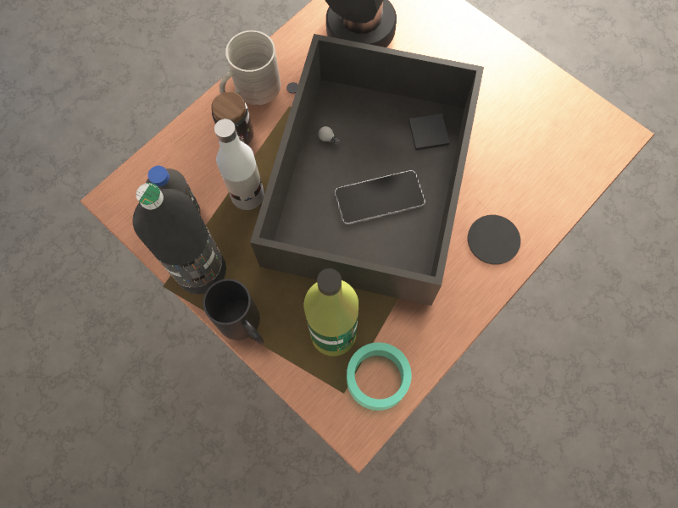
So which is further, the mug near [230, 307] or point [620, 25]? Point [620, 25], by depth.
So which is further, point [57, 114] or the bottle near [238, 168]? Point [57, 114], by depth.
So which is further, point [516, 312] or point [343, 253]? Point [516, 312], by depth.
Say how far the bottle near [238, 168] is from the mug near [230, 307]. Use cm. 24 cm or so.
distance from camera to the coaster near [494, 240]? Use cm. Depth: 111 cm.
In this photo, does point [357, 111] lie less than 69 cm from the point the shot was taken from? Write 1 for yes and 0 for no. 0
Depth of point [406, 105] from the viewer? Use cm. 120 cm, roughly.
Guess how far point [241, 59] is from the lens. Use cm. 119 cm from the camera.
